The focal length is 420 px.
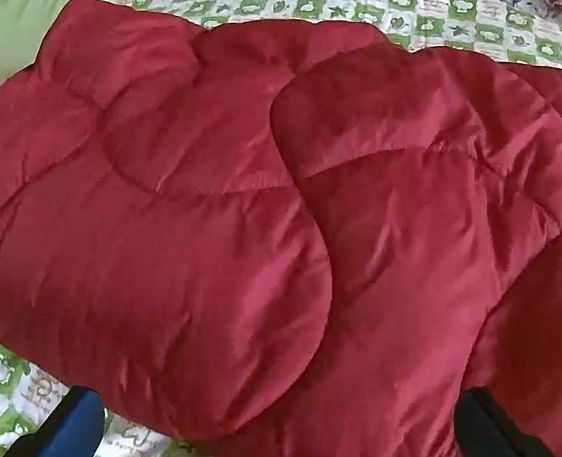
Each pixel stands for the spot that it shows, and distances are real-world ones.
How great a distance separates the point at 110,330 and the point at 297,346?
0.261 ft

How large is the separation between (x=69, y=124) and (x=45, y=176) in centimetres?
4.9

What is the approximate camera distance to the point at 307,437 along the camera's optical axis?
14.2 cm

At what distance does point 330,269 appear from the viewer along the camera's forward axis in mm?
170

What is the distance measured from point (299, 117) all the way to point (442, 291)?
0.393ft

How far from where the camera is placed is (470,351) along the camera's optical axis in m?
0.155

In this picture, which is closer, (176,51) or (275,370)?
(275,370)

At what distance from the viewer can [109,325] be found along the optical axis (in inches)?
6.56

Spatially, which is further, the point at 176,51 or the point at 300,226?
the point at 176,51

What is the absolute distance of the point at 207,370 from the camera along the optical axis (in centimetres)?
15.5

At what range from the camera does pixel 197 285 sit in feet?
0.551

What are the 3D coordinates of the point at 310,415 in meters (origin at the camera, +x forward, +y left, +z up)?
(0.144, -0.011, -0.068)

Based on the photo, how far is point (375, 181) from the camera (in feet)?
0.629

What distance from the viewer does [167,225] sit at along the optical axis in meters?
0.184

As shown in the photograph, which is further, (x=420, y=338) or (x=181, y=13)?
(x=181, y=13)

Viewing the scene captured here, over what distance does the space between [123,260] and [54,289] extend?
40 millimetres

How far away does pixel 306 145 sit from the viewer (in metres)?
0.210

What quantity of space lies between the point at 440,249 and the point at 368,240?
0.031 metres

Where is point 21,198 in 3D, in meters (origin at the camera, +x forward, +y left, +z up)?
(0.212, 0.150, 0.021)

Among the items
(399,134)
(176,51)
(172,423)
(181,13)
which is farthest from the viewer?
(181,13)

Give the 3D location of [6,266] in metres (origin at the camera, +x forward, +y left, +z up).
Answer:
(0.191, 0.146, -0.017)

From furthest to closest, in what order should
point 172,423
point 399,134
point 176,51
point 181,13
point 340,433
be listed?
point 181,13, point 176,51, point 399,134, point 172,423, point 340,433

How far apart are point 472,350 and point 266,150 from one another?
0.442 feet
